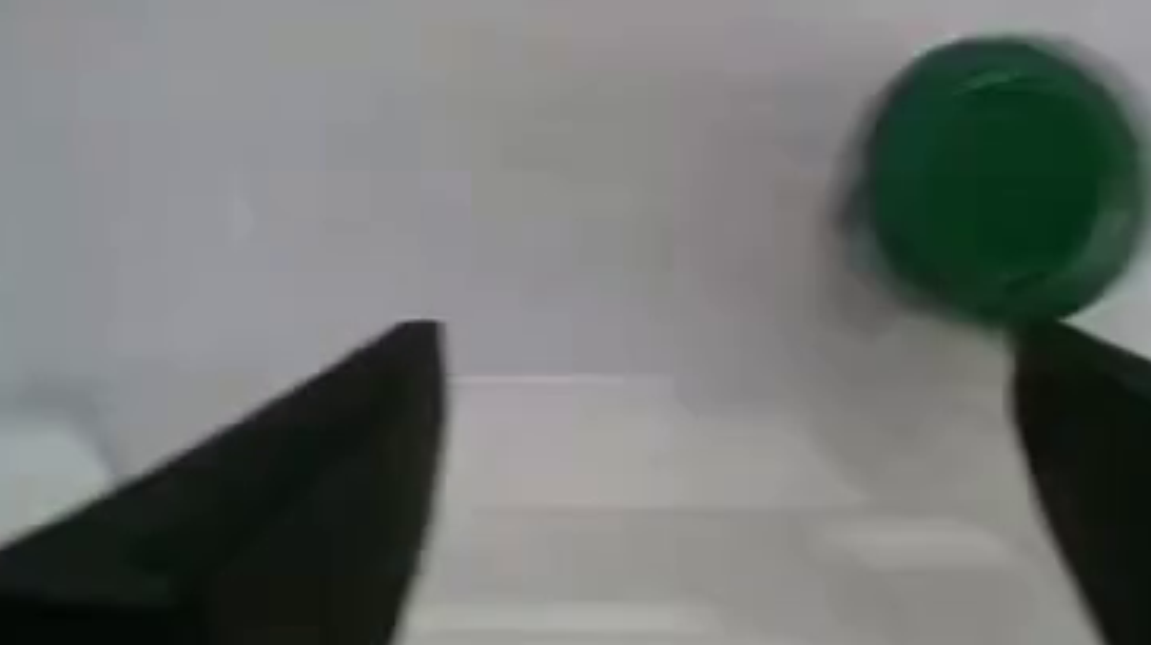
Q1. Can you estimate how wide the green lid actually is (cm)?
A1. About 4.2 cm.

